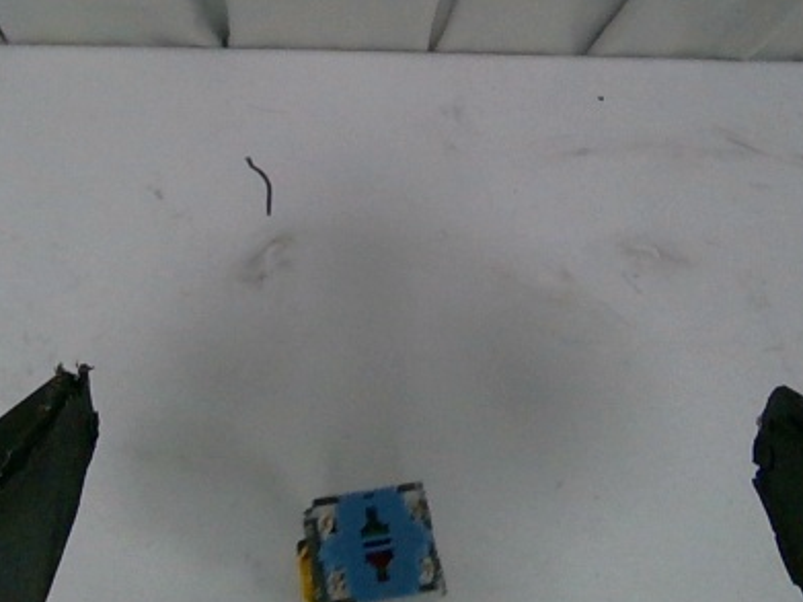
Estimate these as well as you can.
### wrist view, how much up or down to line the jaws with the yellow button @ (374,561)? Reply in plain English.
Seen from the wrist camera, the yellow button @ (374,561) sits off the gripper axis vertically, at 4.9 inches down.

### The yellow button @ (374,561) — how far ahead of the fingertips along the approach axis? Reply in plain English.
The remaining forward travel before the fingers are even with the yellow button @ (374,561) is 2.6 inches.

